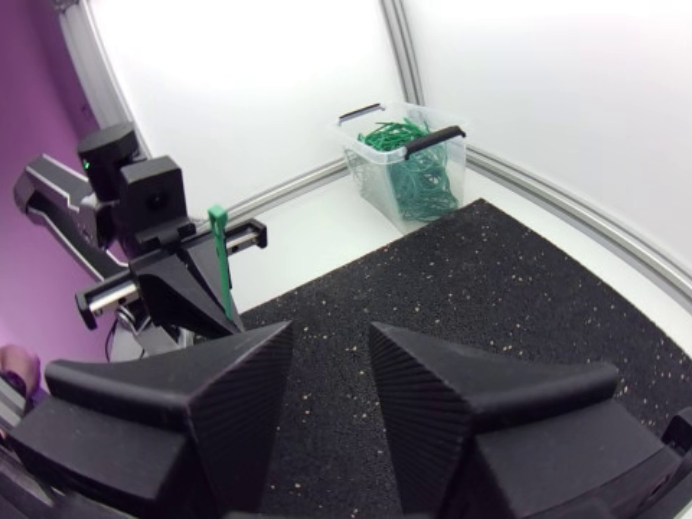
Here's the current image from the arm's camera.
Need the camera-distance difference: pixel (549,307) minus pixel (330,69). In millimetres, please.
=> -352 mm
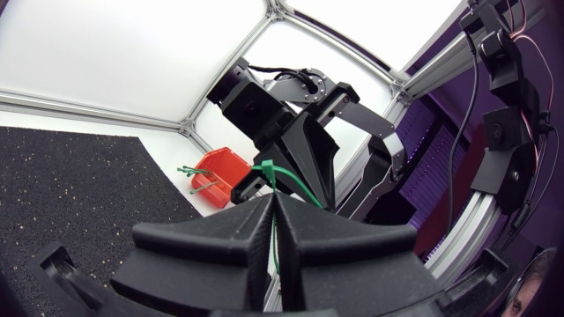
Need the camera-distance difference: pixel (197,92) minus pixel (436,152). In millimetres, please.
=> -1185 mm
